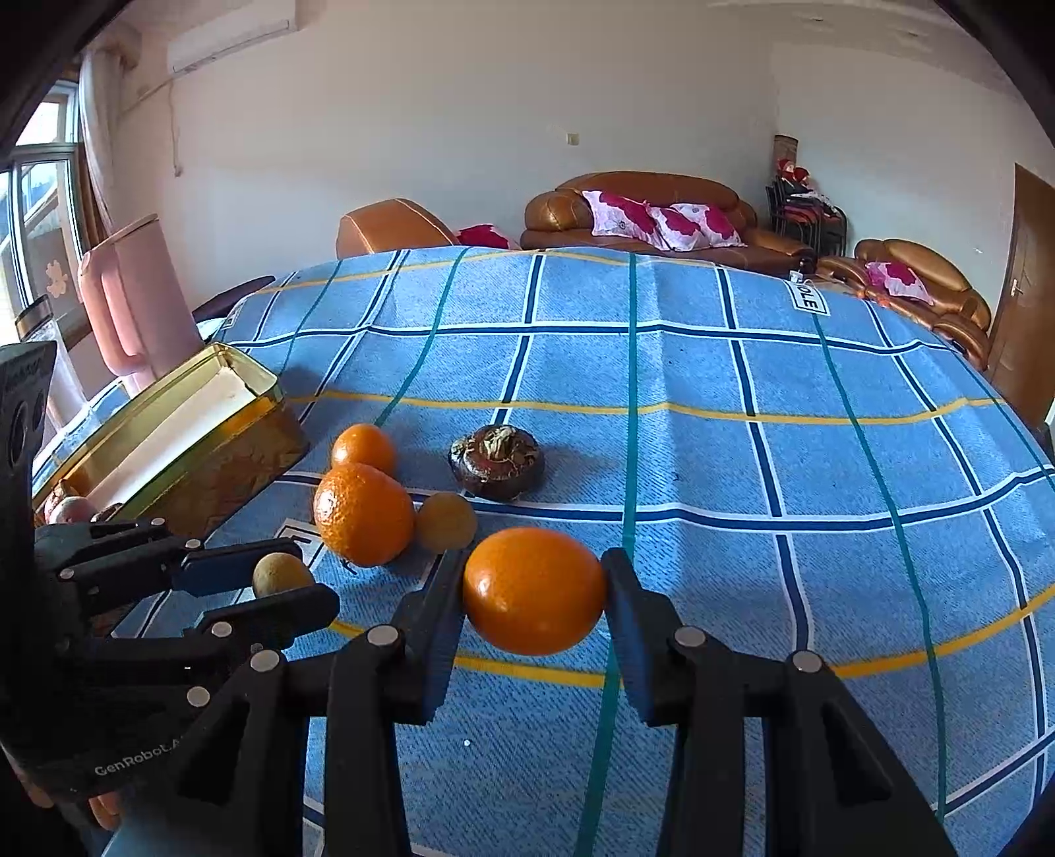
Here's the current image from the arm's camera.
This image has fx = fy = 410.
To set a sponge in the same half of the image as the large orange seen at [364, 444], should the robot put it in the left or right half?
Left

Which vertical line of a 3x3 composition grid lies farther from the large orange seen at [364, 444]: left or right?
Right

